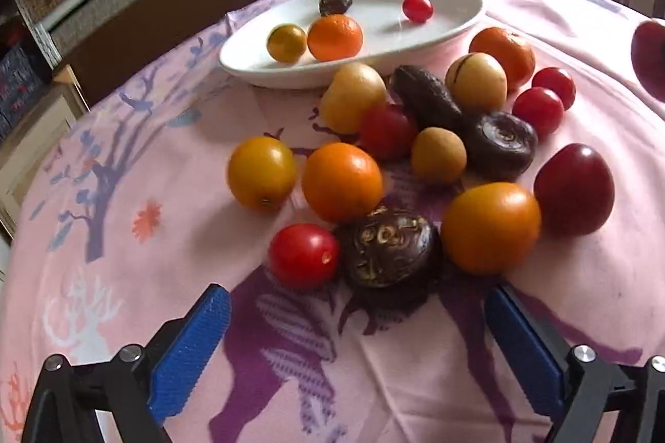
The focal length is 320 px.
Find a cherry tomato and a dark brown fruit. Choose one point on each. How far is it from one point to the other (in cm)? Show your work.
Cherry tomato: at (304, 255), depth ~ 11.6 cm
Dark brown fruit: at (387, 252), depth ~ 11.5 cm
Offset in the image plane ~ 3.1 cm
Depth offset = 11.6 - 11.5 = 0.1 cm
Total distance = sqrt(offset in the image plane**2 + depth offset**2) = sqrt(3.1**2 + 0.1**2) = 3.1 cm
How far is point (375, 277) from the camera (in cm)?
11.3
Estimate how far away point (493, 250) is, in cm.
10.0
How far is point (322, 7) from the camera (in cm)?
32.0
